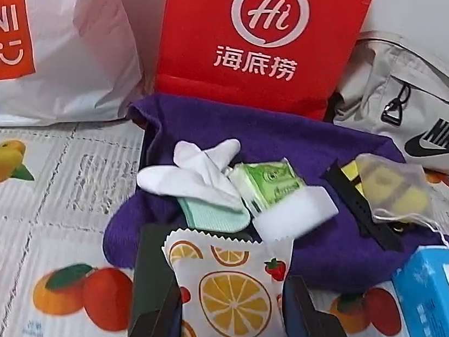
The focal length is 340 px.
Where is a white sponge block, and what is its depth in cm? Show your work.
Location: (294, 217)
Edge pixels: (283, 198), (306, 234)
Size in pixels = sqrt((306 - 283)**2 + (234 - 198)**2) = 43 px
Real size ~ 3.1 cm
Depth = focal length * real size / size in pixels = 340 * 3.1 / 43 = 24.5 cm
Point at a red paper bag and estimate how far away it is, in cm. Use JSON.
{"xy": [269, 6], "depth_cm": 31.6}
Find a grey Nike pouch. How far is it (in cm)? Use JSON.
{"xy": [422, 110], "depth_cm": 41.6}
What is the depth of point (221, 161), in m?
0.31
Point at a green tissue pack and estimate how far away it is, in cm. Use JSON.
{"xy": [269, 184], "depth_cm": 29.9}
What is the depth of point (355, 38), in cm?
34.8
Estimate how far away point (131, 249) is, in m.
0.24
